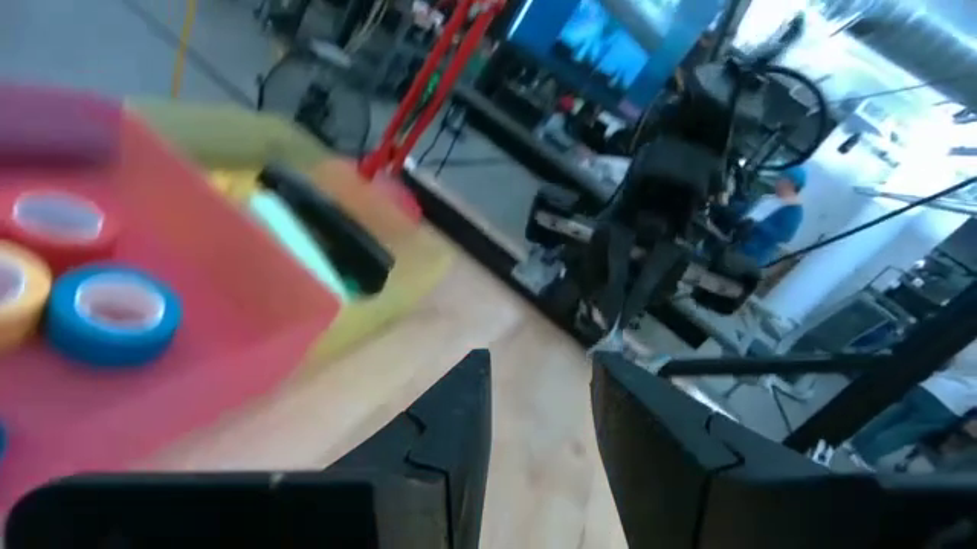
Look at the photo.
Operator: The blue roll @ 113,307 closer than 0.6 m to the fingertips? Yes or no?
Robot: yes
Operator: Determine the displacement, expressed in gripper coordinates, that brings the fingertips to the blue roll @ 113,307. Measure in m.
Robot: left: 0.232 m, down: 0.057 m, forward: 0.166 m
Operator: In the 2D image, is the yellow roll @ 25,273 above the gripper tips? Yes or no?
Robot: yes
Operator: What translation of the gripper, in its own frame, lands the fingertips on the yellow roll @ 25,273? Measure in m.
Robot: left: 0.262 m, down: 0.031 m, forward: 0.151 m
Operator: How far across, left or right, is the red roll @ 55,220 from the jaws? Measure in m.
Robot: left: 0.286 m
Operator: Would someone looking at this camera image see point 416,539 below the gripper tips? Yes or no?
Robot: yes
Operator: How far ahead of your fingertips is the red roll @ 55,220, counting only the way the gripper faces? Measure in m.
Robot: 0.205 m
